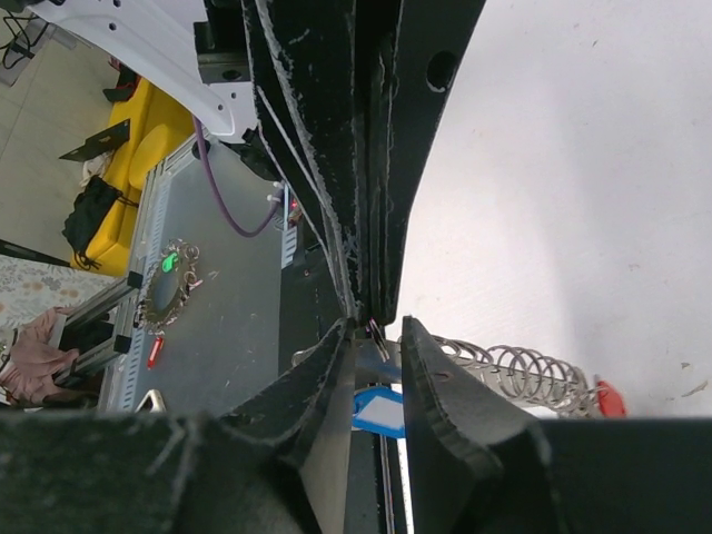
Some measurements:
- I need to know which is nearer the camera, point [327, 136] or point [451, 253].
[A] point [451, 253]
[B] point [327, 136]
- B
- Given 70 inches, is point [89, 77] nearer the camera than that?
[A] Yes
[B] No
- B
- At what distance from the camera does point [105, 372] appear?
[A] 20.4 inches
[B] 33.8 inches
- B
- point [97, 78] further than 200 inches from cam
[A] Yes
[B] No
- B
